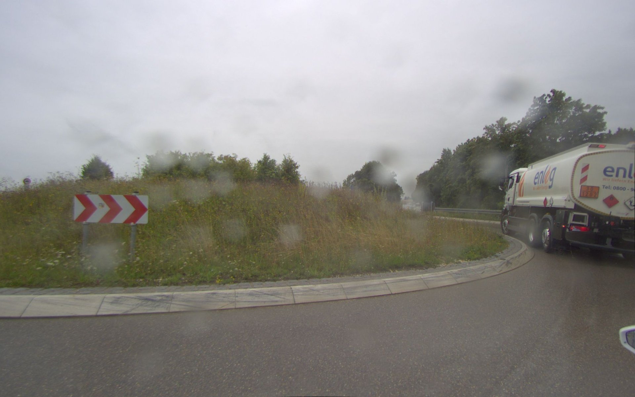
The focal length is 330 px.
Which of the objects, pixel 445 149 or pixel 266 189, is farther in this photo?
pixel 445 149

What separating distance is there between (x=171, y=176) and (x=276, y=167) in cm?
1007

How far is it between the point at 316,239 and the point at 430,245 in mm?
2890

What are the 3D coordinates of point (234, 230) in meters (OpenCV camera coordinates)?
(-1.99, 0.66, 7.58)

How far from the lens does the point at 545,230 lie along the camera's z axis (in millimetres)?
9196

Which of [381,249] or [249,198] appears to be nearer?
[381,249]

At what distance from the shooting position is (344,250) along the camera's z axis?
683 centimetres

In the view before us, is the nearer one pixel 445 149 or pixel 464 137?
pixel 464 137

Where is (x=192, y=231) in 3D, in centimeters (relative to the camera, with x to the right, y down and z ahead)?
(-261, 60, 666)

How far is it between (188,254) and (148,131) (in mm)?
2299

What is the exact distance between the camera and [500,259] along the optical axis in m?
7.40

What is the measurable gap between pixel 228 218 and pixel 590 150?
952cm

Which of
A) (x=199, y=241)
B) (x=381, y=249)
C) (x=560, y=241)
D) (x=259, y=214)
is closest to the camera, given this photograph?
(x=199, y=241)

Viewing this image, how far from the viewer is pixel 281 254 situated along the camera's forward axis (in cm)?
666

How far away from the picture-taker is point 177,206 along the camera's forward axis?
20.6 ft

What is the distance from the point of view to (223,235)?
7284 millimetres

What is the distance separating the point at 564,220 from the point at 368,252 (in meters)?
5.87

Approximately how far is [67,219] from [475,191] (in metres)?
48.5

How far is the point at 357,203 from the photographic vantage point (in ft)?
36.0

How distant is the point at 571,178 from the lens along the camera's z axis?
873 cm

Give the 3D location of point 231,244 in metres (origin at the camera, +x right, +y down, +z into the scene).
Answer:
(-1.86, 0.89, 6.85)

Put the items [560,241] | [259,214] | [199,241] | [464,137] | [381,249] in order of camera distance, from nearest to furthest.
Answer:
1. [199,241]
2. [381,249]
3. [259,214]
4. [560,241]
5. [464,137]

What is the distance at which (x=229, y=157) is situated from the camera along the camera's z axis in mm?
15272
